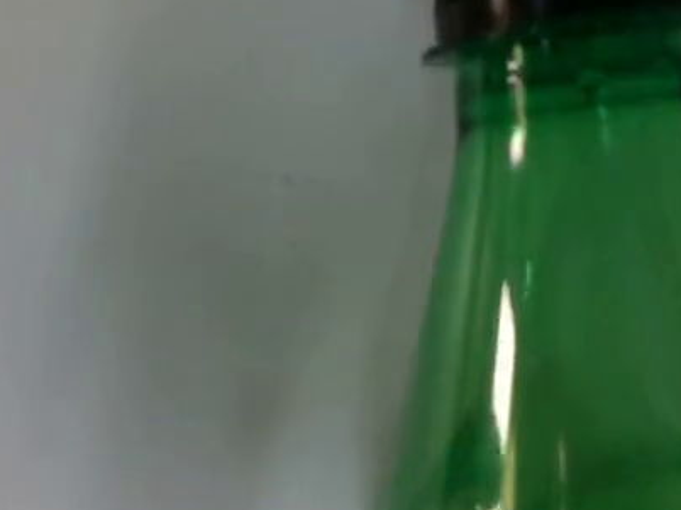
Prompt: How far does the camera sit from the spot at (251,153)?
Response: ~0.144 m.

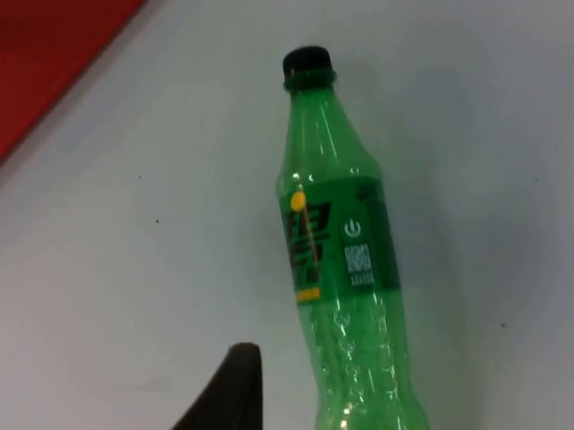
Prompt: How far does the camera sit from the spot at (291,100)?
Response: ~0.320 m.

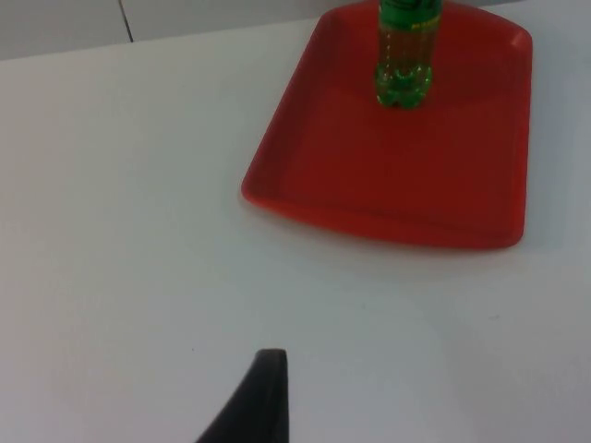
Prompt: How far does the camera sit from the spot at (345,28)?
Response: ~0.704 m.

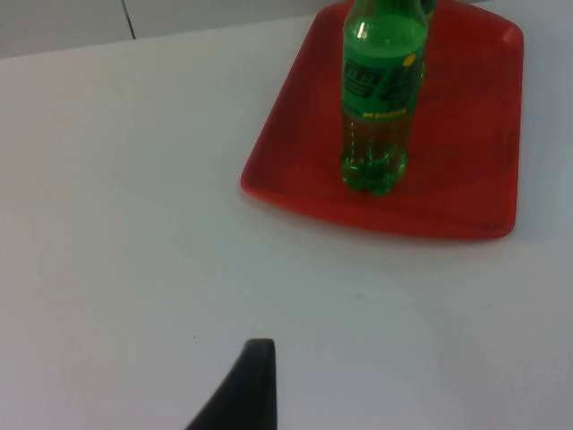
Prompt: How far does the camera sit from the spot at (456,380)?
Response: ~0.407 m.

